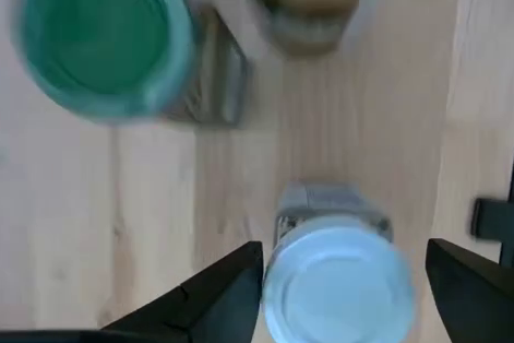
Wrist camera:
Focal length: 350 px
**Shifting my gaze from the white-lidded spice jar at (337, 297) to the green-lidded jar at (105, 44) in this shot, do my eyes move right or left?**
left

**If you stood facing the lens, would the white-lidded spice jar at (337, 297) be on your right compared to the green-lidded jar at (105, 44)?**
no

